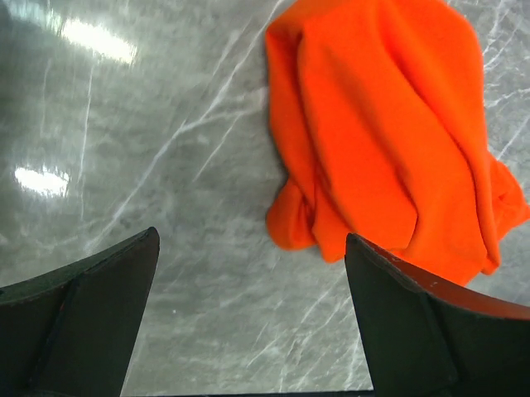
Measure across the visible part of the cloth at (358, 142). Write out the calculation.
Real span ≈ 15.1 cm
Opposite edges: (276, 143), (486, 141)
Span in the image = sqrt((486 - 276)^2 + (143 - 141)^2) = 210 px
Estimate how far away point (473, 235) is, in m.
0.299
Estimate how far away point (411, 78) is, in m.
0.199
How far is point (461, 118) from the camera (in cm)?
21.4
